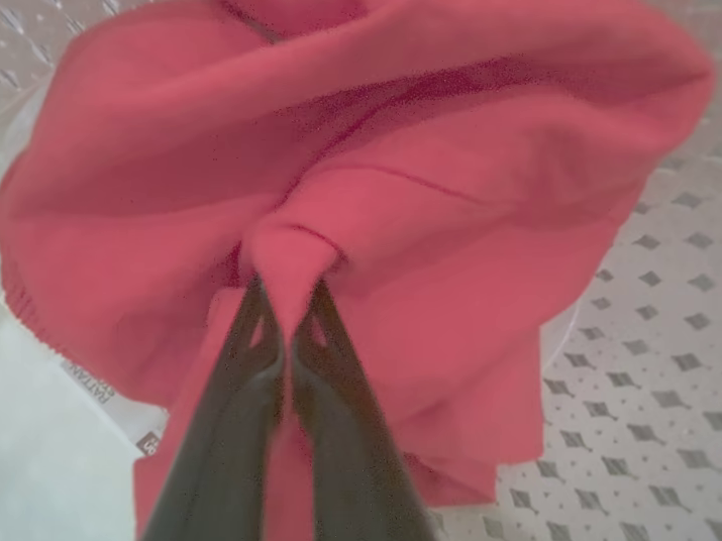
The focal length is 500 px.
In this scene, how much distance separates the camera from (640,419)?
15.8cm

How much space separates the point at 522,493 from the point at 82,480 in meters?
0.153

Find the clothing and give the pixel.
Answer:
(367,127)

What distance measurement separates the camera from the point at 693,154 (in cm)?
12.9

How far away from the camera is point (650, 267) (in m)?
0.159

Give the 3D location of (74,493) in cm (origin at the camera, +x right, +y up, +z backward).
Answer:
(-10.5, -8.2, -17.6)

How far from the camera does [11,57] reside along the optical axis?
117 mm

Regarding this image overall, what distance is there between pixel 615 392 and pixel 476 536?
64mm

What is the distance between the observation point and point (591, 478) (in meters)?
0.158

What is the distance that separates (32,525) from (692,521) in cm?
20.7

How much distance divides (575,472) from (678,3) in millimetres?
131

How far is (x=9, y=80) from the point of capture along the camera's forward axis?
124 millimetres

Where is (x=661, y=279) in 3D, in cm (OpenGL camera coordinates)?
(8.9, -0.2, -15.7)

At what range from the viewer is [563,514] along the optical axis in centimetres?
15.7

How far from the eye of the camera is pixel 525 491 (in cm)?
17.0
